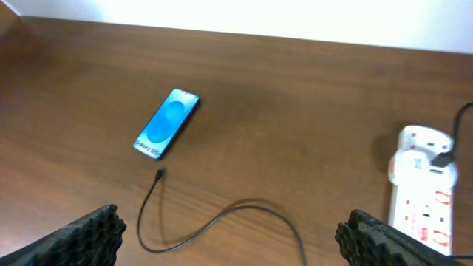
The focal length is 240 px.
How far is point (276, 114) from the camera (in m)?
0.465
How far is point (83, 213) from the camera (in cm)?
44.9
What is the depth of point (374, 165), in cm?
38.6
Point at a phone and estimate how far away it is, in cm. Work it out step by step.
Pixel: (168, 120)
Edge pixels: (145, 153), (188, 92)
Apparent span = sqrt((188 - 145)**2 + (153 - 92)**2) = 75 px
Actual span ~ 15.6 cm
Distance from the camera = focal length * actual span / apparent span = 240 * 15.6 / 75 = 49.9 cm
